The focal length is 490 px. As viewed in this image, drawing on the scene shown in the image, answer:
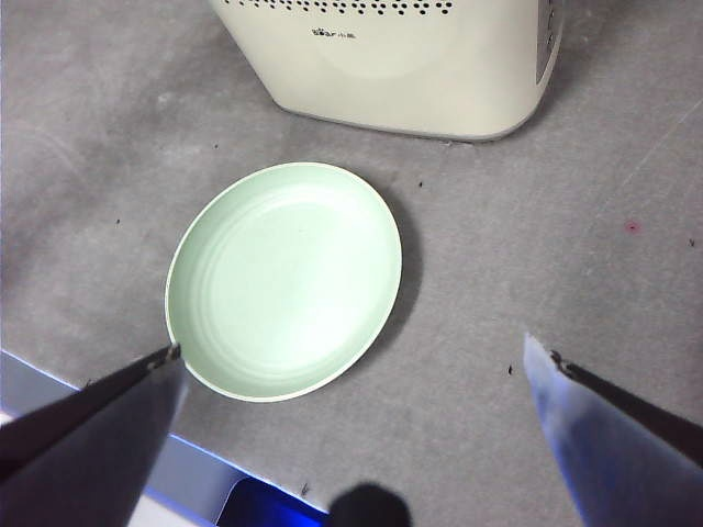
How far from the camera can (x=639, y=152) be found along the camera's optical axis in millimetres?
368

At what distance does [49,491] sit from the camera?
79 millimetres

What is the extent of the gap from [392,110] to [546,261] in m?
0.164

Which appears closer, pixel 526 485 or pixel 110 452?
pixel 110 452

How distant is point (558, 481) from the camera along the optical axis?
304 mm

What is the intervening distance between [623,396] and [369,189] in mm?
304

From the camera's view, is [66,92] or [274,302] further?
[66,92]

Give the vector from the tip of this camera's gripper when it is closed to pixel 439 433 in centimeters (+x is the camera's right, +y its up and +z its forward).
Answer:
(5.3, -8.9, 19.9)

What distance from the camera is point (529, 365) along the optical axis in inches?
5.28

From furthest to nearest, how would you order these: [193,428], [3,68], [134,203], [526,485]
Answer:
[3,68] → [134,203] → [193,428] → [526,485]

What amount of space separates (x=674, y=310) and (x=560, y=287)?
0.069 metres

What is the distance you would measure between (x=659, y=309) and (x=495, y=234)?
117mm

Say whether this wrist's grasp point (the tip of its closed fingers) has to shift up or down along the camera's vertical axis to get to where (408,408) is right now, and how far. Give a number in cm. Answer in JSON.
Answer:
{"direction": "down", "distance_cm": 7.6}

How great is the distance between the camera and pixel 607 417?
0.099 meters

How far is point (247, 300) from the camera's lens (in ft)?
1.331

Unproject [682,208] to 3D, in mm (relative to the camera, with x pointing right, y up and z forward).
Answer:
(222, 37, 343)

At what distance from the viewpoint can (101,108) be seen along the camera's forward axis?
1.846 ft

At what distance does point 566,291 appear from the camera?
34.4 centimetres

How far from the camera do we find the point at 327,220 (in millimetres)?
412

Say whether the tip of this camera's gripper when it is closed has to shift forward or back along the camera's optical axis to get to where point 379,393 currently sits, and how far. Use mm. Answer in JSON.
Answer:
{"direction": "forward", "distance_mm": 220}

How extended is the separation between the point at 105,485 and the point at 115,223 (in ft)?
1.463

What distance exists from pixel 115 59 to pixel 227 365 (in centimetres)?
42.6

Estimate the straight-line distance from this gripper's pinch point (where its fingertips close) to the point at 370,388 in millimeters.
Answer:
233

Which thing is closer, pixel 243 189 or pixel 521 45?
pixel 521 45

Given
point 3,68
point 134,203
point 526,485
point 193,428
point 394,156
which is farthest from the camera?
point 3,68

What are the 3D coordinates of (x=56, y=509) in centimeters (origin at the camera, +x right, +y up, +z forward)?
(-5.0, -4.1, 8.1)

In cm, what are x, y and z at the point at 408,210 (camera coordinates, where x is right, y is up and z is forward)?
(3.9, 4.2, 40.3)
